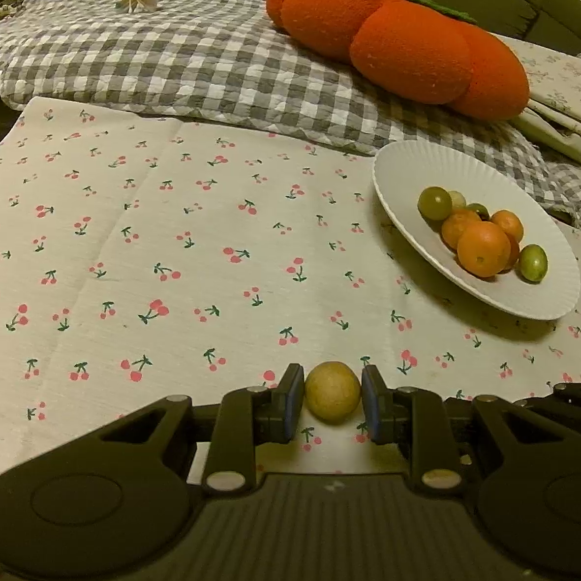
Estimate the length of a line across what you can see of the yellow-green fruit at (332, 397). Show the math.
Actual size ≈ 2.8 cm
Endpoints: (332, 361), (332, 422)
Size in pixels = 422 - 361 = 61 px
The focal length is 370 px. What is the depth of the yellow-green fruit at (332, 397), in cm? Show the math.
Distance from the camera = focal length * actual size / size in pixels = 370 * 2.8 / 61 = 17.0 cm
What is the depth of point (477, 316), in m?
0.263
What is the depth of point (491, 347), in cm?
24.4
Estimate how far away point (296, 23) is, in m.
0.316
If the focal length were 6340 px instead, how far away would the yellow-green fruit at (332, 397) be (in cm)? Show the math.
Distance from the camera = focal length * actual size / size in pixels = 6340 * 2.8 / 61 = 291.0 cm
